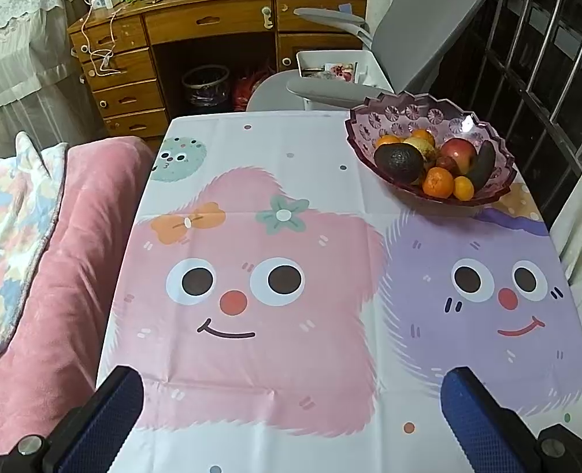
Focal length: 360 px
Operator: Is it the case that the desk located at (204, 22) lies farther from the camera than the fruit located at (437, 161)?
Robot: Yep.
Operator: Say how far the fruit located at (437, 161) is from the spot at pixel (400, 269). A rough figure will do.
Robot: Around 17 cm.
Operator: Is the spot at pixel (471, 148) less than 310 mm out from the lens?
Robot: Nope.
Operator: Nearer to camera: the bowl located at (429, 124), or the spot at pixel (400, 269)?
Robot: The spot at pixel (400, 269).
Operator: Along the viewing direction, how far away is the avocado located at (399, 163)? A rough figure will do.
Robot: Around 44 cm.
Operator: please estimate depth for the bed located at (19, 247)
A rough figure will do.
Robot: Around 64 cm.
